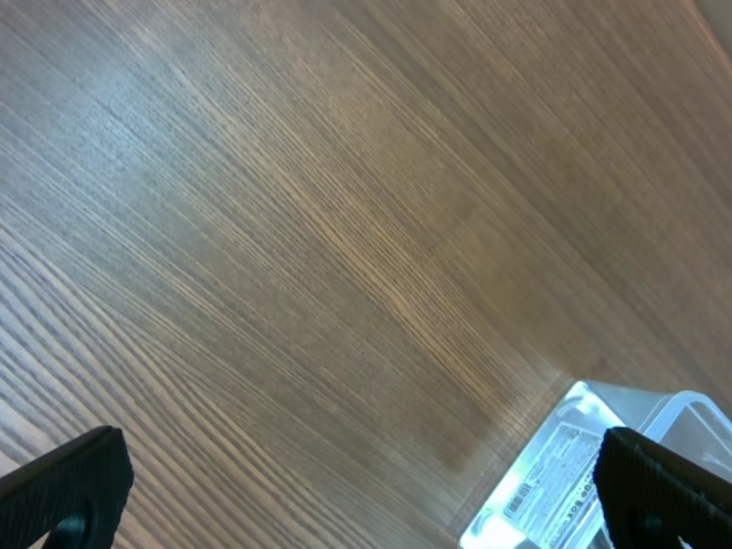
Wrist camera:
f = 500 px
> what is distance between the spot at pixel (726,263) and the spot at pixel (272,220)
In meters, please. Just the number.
0.399
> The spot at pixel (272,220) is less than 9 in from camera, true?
No
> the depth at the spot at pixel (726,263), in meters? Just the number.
0.435
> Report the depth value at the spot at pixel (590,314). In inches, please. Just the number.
15.4
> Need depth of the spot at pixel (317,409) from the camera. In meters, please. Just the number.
0.325
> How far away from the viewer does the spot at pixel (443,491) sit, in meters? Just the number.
0.352
